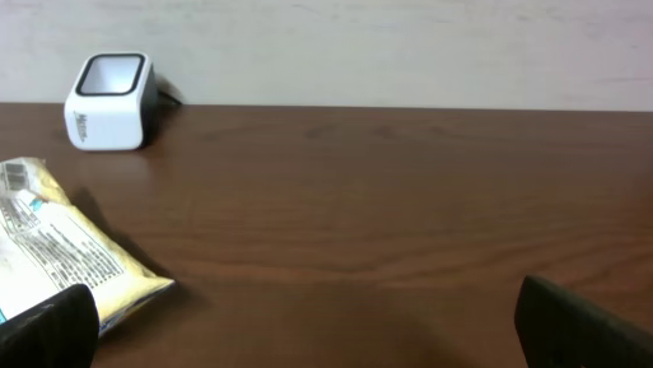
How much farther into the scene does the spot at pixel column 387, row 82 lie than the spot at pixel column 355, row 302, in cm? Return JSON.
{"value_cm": 28.3}
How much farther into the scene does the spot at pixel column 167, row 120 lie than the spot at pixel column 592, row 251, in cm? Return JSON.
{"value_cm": 18.3}
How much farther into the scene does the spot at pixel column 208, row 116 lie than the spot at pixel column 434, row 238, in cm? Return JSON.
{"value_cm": 19.6}
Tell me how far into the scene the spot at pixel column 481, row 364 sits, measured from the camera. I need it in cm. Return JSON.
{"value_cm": 27.6}
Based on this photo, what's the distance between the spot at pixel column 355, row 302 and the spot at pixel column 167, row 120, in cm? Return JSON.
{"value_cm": 38.6}
